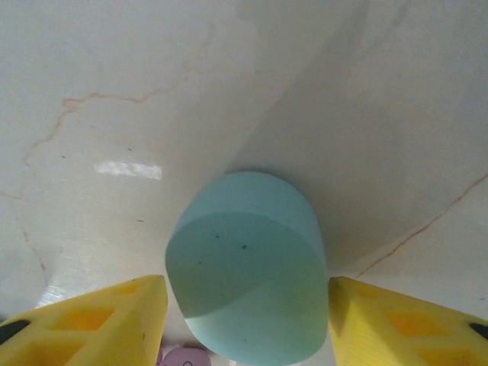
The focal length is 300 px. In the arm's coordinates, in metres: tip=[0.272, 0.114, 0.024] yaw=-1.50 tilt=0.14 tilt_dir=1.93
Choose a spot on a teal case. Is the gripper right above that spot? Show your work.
Teal case: at (248, 297)
Going straight down, the gripper lands at: (246, 290)
Error right in the image ~ 0.002 m
Error up in the image ~ 0.012 m (measured parallel to the ground, though from here the point appears below the landing spot)
Image right, in the arm's axes = (cos(yaw), sin(yaw)) = (cos(-1.50), sin(-1.50)) = (0.071, -0.997)
Image up, in the arm's axes = (-sin(yaw), cos(yaw)) = (0.997, 0.071)
Move = error right * image right + error up * image up = 0.002 * (0.071, -0.997) + 0.012 * (0.997, 0.071) = (0.012, -0.001) m
Goal = tip + move = (0.272, 0.114) + (0.012, -0.001) = (0.284, 0.113) m
Length of the move = sqrt(0.012**2 + (-0.001)**2) = 0.012 m
Lined up (within 0.02 m)? 0.012 < 0.02, so yes
